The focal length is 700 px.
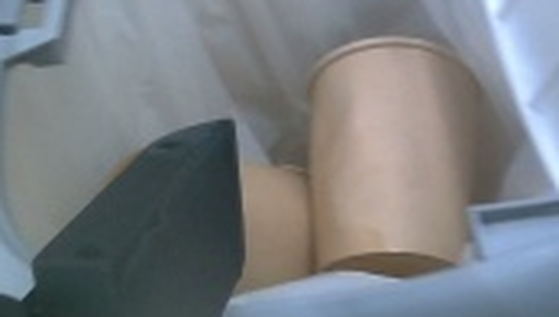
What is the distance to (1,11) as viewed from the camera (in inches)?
6.86

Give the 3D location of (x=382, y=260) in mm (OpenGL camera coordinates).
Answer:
(34, -33, -226)

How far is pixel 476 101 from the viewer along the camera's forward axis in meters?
0.25

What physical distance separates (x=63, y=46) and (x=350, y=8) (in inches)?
4.65

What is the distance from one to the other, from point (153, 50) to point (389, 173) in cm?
9.8

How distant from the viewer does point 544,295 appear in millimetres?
122

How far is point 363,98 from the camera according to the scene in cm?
25.3

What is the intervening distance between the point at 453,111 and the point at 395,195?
41 mm

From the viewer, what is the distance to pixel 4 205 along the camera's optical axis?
0.493ft

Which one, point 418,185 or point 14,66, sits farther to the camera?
point 418,185

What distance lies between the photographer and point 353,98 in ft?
0.84

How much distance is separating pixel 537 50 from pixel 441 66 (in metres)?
0.08

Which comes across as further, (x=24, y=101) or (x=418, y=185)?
(x=418, y=185)

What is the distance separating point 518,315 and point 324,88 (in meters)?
0.16

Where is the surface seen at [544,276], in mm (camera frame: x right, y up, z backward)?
(48, -22, -122)

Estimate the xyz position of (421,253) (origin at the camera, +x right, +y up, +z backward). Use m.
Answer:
(0.046, -0.031, -0.222)

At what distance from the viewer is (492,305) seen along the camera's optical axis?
122 mm

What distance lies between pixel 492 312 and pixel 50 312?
0.08m

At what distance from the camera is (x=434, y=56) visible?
25.3 cm

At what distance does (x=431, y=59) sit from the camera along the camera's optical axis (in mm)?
252
